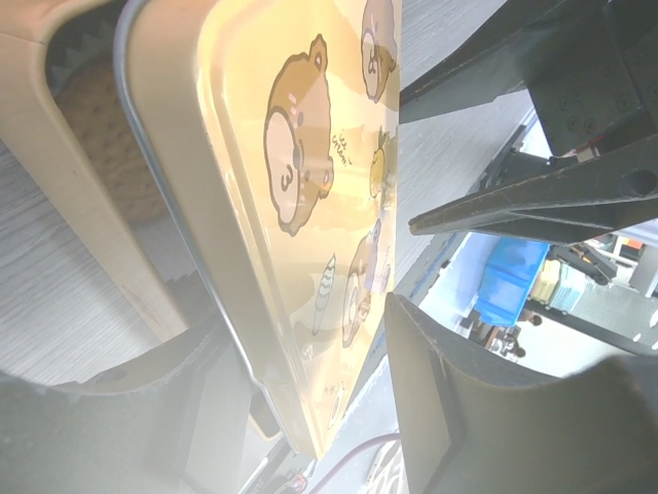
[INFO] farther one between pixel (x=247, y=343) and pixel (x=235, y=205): pixel (x=247, y=343)
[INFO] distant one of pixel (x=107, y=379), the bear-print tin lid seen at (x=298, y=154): bear-print tin lid seen at (x=298, y=154)
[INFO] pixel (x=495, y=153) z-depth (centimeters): 62.1
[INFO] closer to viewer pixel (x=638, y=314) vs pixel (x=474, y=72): pixel (x=474, y=72)
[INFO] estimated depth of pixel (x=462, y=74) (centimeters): 16.1
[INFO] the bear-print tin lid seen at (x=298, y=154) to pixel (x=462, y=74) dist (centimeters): 10.6
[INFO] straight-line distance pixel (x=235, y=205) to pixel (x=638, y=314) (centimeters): 571.4
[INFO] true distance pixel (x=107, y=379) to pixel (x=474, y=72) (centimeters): 16.5
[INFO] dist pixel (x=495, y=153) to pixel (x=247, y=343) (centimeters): 61.3
